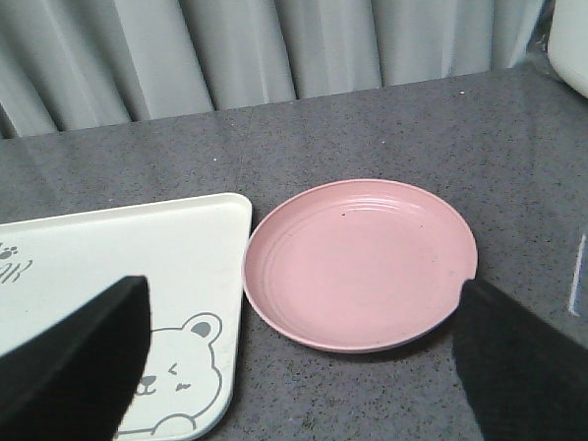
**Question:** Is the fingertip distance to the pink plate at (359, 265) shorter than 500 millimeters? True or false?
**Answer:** True.

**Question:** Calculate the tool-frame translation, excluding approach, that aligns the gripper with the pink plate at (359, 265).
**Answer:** Right: 49 millimeters, down: 147 millimeters.

